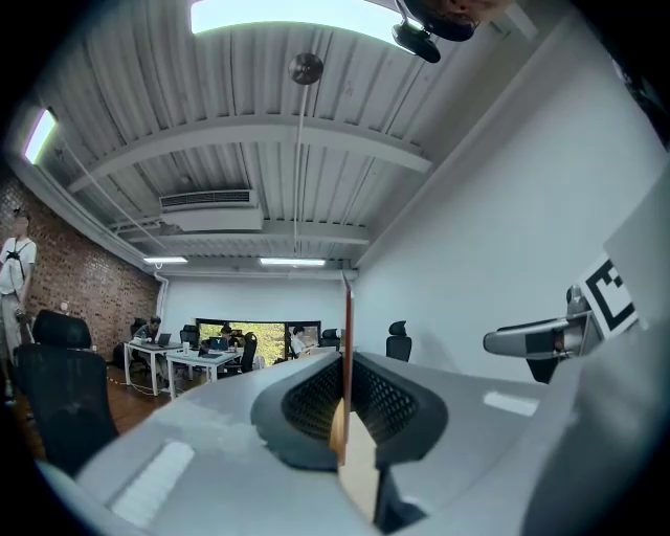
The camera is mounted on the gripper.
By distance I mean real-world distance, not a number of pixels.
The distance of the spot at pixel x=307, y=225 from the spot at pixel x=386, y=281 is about 5.2 ft.
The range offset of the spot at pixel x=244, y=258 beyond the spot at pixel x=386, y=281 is 3.7 ft.
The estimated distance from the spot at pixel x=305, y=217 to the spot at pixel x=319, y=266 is 5.4 ft.
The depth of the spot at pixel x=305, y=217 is 8.2 ft.
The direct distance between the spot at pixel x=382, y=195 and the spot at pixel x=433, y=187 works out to 2.6 ft.
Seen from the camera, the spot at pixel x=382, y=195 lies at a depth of 6.9 ft.
